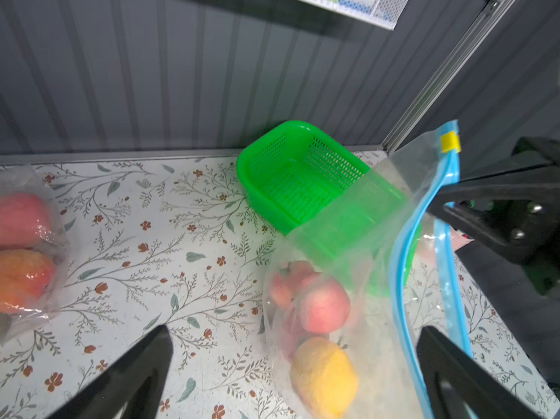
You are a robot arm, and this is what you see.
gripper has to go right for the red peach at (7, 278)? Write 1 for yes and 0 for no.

0

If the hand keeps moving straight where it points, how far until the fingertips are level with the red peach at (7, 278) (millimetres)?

Looks like 153 mm.

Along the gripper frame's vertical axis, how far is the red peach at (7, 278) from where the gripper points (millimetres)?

It's 118 mm down in the gripper's frame.

